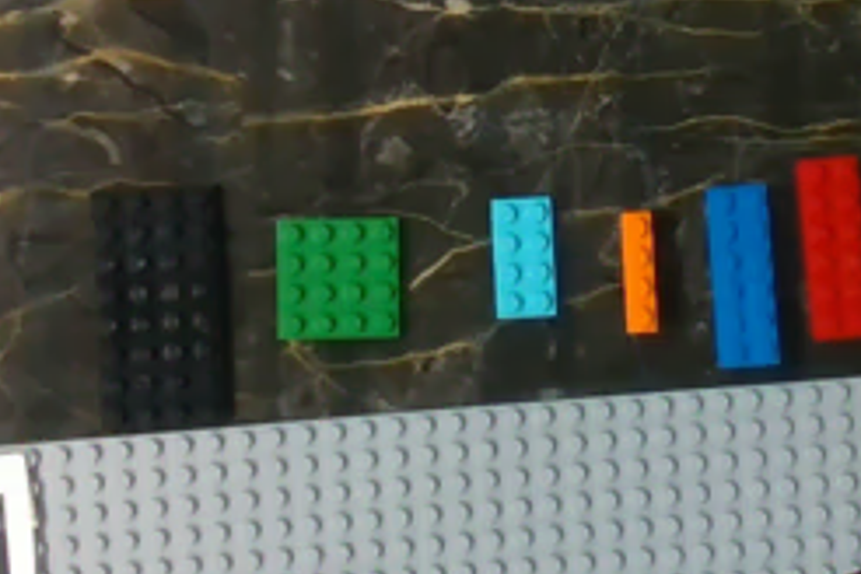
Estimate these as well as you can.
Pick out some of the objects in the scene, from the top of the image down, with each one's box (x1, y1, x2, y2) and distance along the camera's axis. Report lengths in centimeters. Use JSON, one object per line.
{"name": "blue lego brick", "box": [707, 182, 780, 371], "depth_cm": 41.6}
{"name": "black lego brick", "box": [91, 186, 234, 430], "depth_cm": 42.0}
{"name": "light blue lego brick", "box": [490, 196, 560, 318], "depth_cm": 42.0}
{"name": "yellow lego brick", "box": [620, 210, 662, 336], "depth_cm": 41.5}
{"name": "green lego brick", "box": [276, 217, 402, 343], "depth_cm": 41.9}

